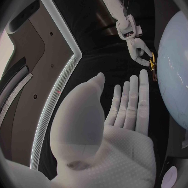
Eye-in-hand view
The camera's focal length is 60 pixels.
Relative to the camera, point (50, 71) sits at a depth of 104.8 centimetres.
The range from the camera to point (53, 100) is 115.8 centimetres.
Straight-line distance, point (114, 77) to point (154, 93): 55.5 centimetres.
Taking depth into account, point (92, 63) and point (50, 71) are 87.2 centimetres apart.
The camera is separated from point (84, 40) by 127.5 centimetres.
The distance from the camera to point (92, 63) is 122.8 centimetres.
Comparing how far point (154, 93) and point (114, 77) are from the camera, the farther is point (114, 77).
